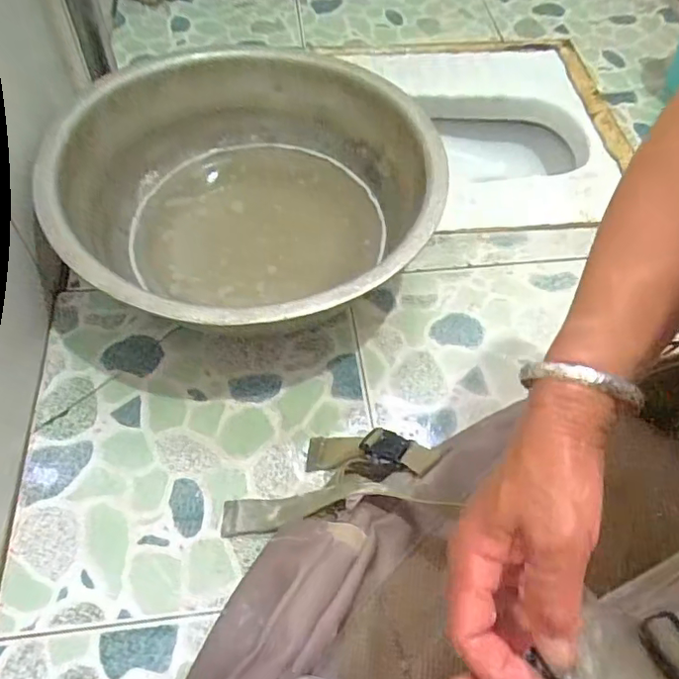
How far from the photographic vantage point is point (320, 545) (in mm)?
362

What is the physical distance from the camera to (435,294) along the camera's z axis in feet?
1.868

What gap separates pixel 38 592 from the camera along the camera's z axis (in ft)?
1.283

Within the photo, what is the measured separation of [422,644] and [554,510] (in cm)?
18.2

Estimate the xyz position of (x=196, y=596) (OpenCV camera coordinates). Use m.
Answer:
(-0.100, 0.179, 0.396)

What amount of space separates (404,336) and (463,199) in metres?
0.225

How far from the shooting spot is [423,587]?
0.387 meters

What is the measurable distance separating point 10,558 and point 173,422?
0.147 metres

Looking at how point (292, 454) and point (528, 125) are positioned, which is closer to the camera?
point (292, 454)

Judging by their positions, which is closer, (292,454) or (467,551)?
(467,551)

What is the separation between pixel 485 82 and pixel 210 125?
1.326ft

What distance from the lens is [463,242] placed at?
61.3cm

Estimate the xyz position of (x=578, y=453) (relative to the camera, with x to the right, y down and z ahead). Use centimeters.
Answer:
(10.5, 5.0, 25.0)

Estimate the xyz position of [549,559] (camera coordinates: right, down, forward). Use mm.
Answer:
(87, 91, 236)

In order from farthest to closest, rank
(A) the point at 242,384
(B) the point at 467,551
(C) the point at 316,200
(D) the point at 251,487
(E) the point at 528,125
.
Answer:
(E) the point at 528,125 → (C) the point at 316,200 → (A) the point at 242,384 → (D) the point at 251,487 → (B) the point at 467,551

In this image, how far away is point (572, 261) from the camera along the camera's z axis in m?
0.599

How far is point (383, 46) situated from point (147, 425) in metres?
0.671

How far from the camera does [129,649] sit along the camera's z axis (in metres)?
0.375

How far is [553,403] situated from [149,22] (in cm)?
87.8

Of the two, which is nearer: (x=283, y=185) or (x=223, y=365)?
(x=223, y=365)

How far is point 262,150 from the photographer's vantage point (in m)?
0.659

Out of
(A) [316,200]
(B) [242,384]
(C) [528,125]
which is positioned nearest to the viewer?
(B) [242,384]

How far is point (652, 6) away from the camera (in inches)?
36.09
